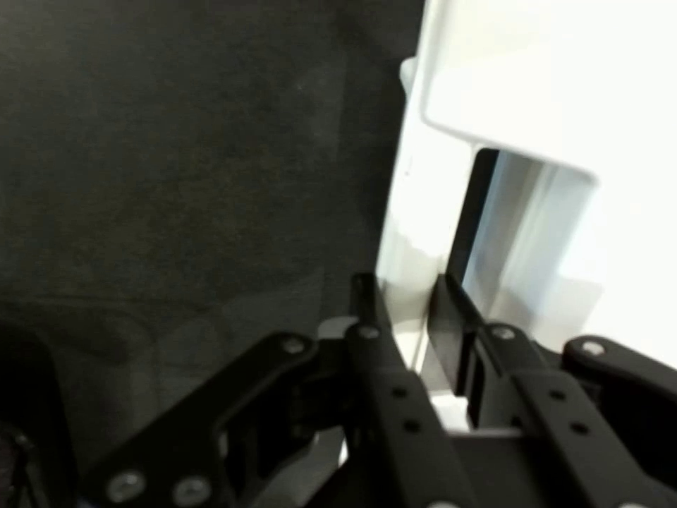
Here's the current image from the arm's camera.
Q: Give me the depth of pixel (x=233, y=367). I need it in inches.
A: Around 4.3 in
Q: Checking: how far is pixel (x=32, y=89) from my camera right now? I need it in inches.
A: Around 6.3 in
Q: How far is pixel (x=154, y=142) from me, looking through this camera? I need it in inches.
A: Around 6.9 in
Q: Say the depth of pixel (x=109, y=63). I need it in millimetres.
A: Around 157 mm
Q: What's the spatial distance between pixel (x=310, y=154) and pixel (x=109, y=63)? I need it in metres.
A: Around 0.071 m
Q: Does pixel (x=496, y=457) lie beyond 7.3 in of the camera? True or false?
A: False
